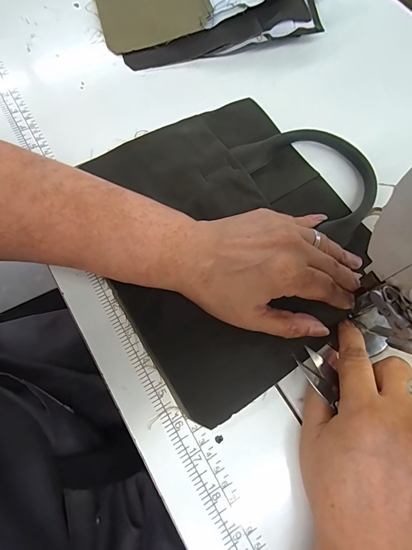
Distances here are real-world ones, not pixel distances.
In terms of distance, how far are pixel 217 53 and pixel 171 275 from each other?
0.946ft

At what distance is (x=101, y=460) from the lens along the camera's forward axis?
325mm

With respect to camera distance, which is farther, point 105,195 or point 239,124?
point 239,124

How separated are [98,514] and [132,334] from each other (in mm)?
199

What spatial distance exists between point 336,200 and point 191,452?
0.801 ft

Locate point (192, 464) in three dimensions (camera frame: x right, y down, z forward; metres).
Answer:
(-0.009, 0.129, 0.221)

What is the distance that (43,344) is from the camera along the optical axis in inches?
15.66

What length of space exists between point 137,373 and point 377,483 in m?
0.163

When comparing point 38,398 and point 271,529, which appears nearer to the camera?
point 271,529

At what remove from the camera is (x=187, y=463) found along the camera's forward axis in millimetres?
221

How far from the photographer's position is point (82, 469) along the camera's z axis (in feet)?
1.041

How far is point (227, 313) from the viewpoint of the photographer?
0.778 ft

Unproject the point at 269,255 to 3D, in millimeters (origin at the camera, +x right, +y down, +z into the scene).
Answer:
(43, -13, 217)

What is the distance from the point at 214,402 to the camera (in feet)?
0.768

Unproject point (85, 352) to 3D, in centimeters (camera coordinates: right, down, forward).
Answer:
(-15.3, 9.8, 41.2)

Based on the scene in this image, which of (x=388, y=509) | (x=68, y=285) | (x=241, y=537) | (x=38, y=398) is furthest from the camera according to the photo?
(x=38, y=398)

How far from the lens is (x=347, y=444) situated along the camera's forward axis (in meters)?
0.185

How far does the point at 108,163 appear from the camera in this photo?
30.6 cm

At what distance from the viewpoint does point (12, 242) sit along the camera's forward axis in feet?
0.695

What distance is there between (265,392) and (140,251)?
0.137 m

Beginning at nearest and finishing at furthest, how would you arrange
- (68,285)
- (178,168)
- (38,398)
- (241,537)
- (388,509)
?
1. (388,509)
2. (241,537)
3. (68,285)
4. (178,168)
5. (38,398)

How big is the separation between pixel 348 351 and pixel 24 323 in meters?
0.383
